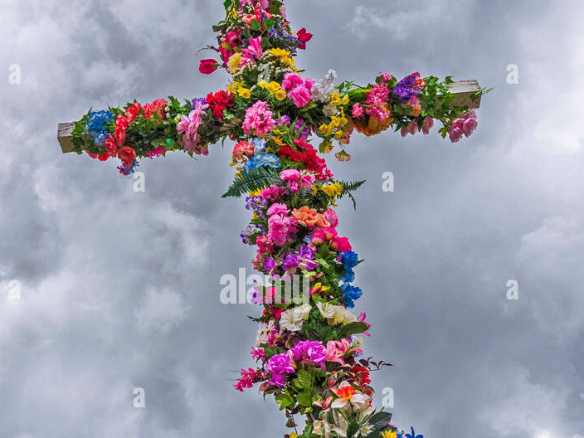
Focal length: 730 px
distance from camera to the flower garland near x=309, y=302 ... 179.6 cm
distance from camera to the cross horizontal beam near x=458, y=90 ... 212.5 cm
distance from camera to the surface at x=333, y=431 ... 164.4 cm
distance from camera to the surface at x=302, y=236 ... 187.6 cm
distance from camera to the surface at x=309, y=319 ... 178.3 cm
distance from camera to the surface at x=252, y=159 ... 189.8 cm
